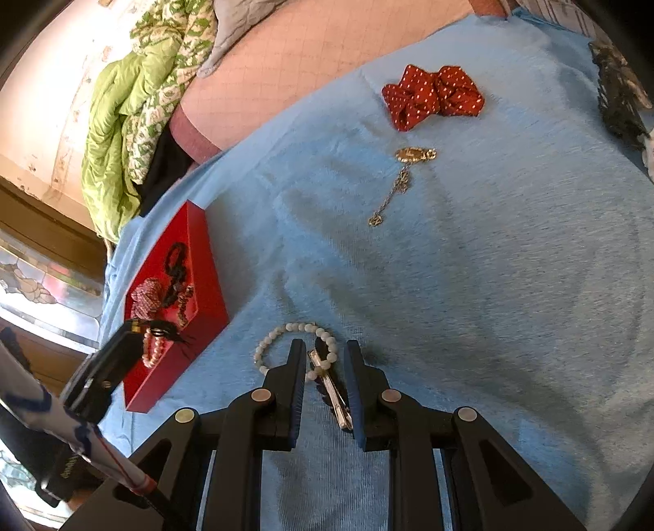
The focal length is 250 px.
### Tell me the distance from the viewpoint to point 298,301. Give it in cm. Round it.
around 18 centimetres

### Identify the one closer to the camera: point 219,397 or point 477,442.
point 477,442

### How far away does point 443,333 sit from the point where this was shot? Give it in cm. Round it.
around 12 centimetres

